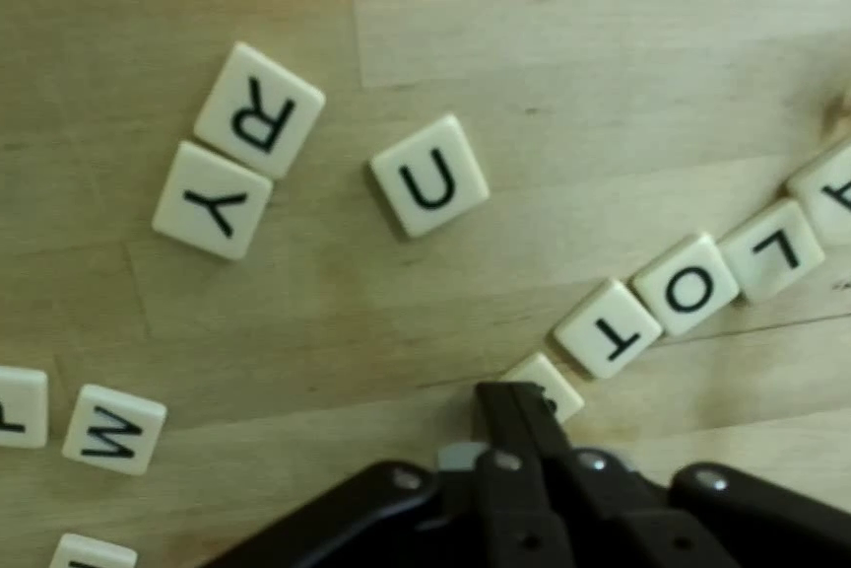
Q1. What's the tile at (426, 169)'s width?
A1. Around 0.7 inches, I'd say.

